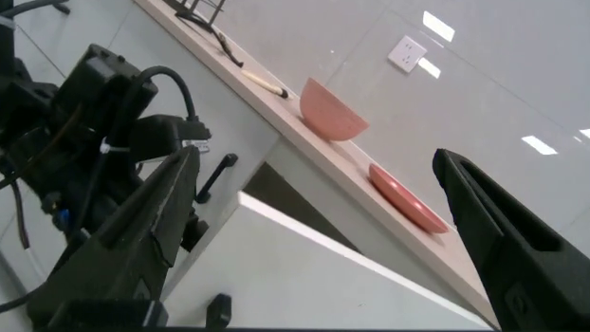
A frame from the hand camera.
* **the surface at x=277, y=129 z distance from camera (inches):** 18.5
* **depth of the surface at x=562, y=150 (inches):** 33.0
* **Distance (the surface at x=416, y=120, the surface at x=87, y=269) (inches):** 39.2
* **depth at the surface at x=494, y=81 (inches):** 35.0
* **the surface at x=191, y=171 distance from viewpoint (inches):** 4.6
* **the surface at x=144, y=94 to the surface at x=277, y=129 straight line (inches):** 10.3
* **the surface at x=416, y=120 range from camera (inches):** 37.6
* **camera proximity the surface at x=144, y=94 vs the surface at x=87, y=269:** surface at x=87, y=269
